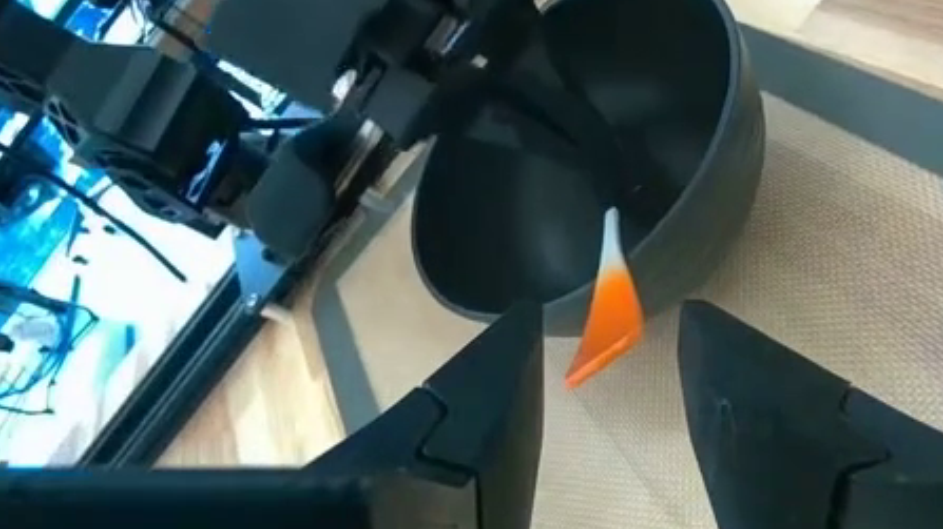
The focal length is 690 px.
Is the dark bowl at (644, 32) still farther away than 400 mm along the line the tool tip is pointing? no
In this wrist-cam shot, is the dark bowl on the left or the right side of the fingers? right
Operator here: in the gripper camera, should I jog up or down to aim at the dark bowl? up
